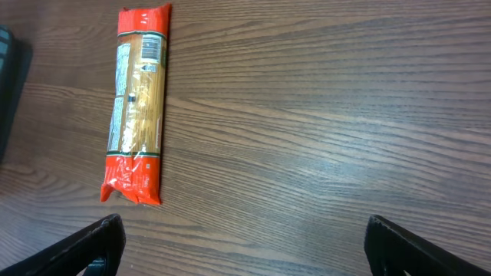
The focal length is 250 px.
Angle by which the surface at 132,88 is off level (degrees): 29
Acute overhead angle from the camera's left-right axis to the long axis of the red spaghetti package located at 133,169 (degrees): 88
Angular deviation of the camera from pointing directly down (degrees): 23
